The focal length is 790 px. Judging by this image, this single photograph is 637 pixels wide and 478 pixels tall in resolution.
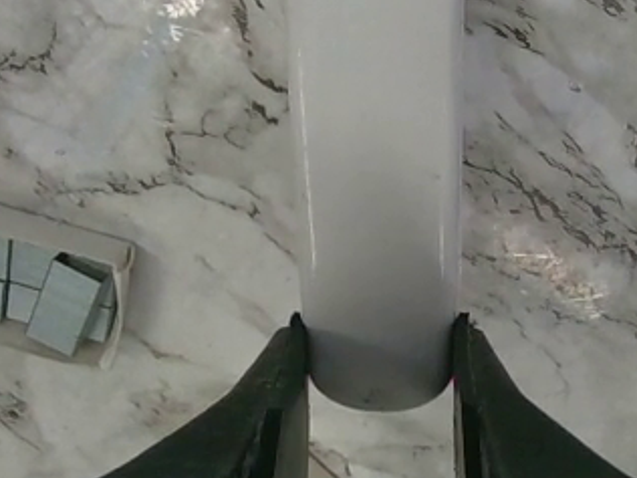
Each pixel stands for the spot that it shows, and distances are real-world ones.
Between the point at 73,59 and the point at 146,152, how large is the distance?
2.5cm

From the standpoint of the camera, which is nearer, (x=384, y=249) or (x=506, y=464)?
(x=506, y=464)

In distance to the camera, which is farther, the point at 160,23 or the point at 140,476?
the point at 160,23

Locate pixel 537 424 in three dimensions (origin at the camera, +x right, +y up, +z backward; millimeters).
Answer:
(26, -22, -93)

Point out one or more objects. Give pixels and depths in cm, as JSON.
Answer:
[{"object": "stapler", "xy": [373, 93], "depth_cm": 12.6}]

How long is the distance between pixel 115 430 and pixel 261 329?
55mm

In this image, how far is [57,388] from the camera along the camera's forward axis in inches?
8.71

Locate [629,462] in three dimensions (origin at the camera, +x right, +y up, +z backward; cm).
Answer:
(8.3, -6.0, -20.3)

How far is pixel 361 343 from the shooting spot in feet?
0.459

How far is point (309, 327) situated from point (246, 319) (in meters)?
0.063

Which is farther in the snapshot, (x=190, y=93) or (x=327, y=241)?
(x=190, y=93)

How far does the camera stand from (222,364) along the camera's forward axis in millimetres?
209

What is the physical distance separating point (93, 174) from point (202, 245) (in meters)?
0.029

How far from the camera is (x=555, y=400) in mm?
198

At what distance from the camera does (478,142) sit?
0.171m

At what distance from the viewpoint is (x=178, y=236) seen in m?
0.194

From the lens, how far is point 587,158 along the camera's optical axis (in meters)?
0.169

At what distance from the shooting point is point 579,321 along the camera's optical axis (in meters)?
0.187
